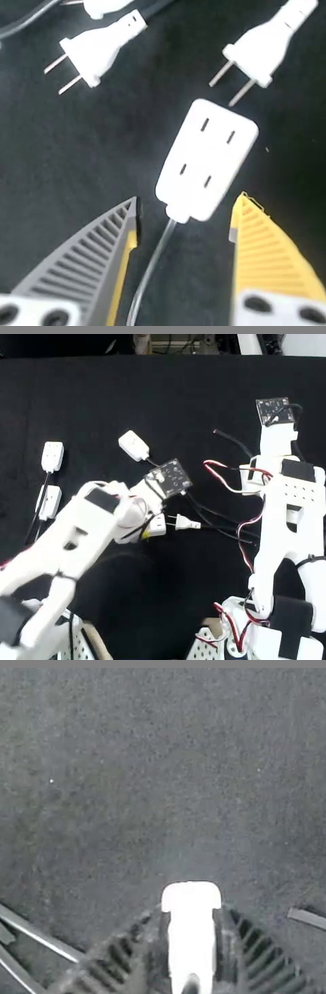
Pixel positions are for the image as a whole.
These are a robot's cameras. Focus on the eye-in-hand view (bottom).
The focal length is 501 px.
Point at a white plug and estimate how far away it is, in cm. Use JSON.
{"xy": [191, 936], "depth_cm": 12.1}
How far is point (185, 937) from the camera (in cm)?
12.0
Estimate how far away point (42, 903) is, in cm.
18.6
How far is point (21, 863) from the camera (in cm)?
18.5
